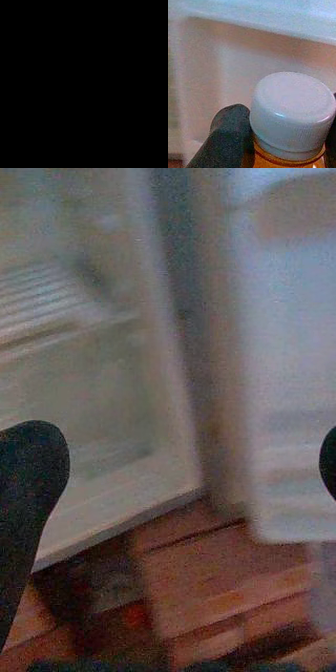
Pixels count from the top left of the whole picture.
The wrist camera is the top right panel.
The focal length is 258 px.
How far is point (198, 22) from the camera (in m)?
0.327
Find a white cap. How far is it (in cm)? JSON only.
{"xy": [292, 109], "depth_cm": 7.8}
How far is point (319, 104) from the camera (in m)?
0.082
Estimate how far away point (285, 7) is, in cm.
29.6
